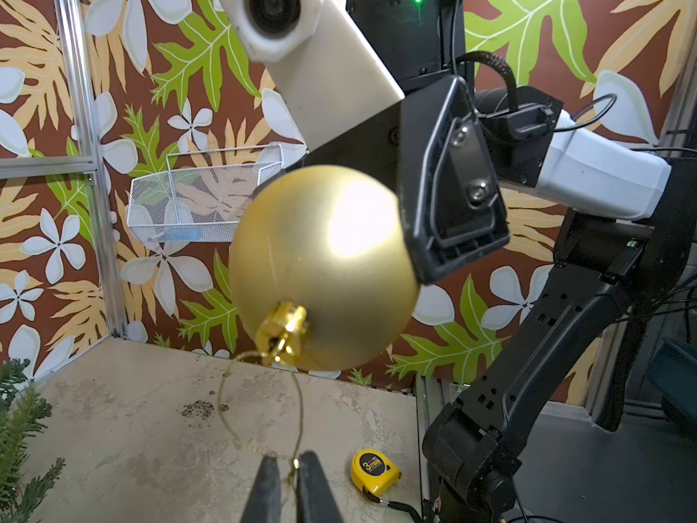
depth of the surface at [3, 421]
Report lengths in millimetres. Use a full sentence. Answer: From the viewpoint of this photo, the surface at [3, 421] is 191 millimetres away.
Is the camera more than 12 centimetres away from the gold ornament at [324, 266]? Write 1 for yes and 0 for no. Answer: 0
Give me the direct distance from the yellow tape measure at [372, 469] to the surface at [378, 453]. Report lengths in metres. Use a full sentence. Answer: distance from the yellow tape measure at [372, 469] to the surface at [378, 453] is roughly 0.031 metres
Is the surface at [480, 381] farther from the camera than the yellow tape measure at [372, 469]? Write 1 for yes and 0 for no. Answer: 0
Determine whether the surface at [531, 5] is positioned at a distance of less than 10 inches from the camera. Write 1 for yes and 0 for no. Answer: 0
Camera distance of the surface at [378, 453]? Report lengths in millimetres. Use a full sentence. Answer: The camera sees the surface at [378, 453] at a depth of 518 millimetres.
